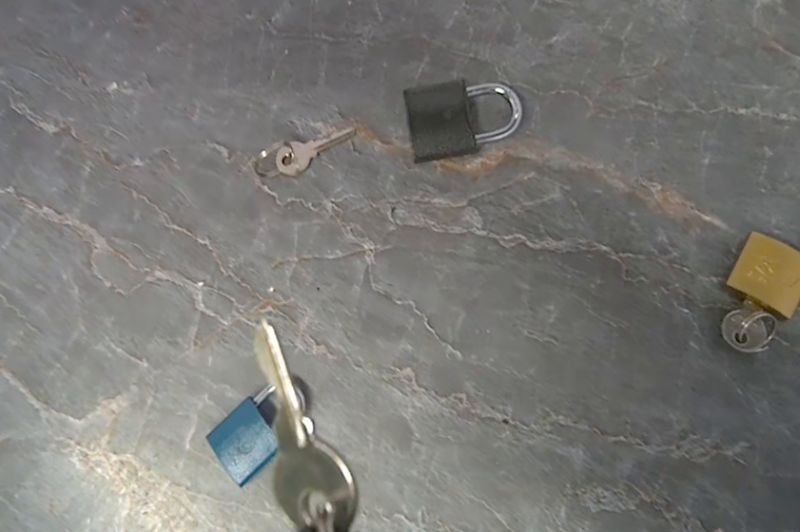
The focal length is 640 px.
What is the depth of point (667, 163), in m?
0.278
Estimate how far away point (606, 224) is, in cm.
27.5
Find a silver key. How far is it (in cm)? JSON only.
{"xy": [284, 162], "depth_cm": 30.6}
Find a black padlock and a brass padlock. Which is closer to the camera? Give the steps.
Black padlock: at (442, 126), depth ≈ 28.6 cm
Brass padlock: at (772, 273), depth ≈ 25.0 cm
Depths: 25.0 < 28.6
Closer to the camera: brass padlock
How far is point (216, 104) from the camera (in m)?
0.321
